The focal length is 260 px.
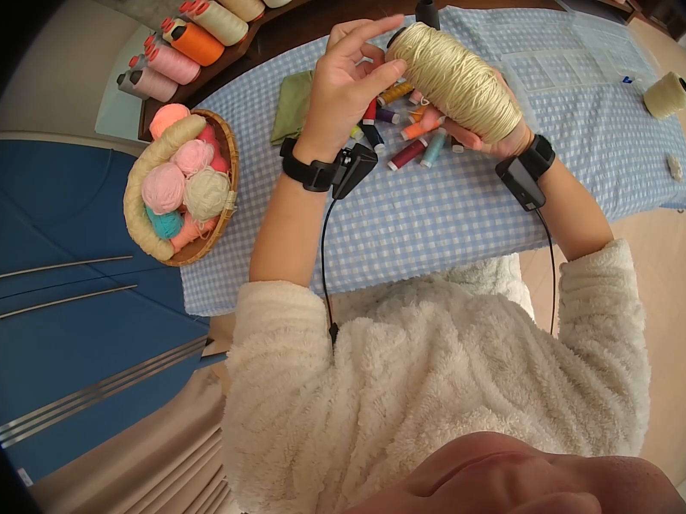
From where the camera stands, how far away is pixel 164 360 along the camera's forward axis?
0.875 m

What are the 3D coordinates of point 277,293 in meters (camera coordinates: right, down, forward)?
(-0.077, 0.042, 0.298)

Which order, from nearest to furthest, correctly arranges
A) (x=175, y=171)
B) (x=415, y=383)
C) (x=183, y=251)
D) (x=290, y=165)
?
(x=415, y=383) → (x=290, y=165) → (x=175, y=171) → (x=183, y=251)

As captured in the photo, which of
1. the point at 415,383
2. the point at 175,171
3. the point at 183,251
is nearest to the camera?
the point at 415,383

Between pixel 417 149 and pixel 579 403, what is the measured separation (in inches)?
13.71

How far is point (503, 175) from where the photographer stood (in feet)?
0.775

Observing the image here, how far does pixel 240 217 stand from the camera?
44.0 centimetres

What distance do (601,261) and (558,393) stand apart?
0.565ft

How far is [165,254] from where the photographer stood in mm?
410

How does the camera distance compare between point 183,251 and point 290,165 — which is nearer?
point 290,165

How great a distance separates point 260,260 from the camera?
31.8 cm

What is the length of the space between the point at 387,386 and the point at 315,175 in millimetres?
211

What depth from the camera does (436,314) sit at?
1.117 ft

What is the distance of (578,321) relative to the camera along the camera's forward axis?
0.203 metres

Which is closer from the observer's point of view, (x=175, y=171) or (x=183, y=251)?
(x=175, y=171)

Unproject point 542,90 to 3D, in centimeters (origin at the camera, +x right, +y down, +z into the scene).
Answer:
(30.0, -27.0, 25.9)

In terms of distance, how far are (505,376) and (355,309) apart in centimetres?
41.3

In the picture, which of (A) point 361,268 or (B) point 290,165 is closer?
(B) point 290,165

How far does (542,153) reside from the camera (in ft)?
0.725

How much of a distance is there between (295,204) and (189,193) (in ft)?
0.619

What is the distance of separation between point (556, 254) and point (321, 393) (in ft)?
1.129

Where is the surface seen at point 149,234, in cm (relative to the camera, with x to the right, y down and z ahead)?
(-34.8, -4.4, 37.7)

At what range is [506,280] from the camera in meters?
0.472
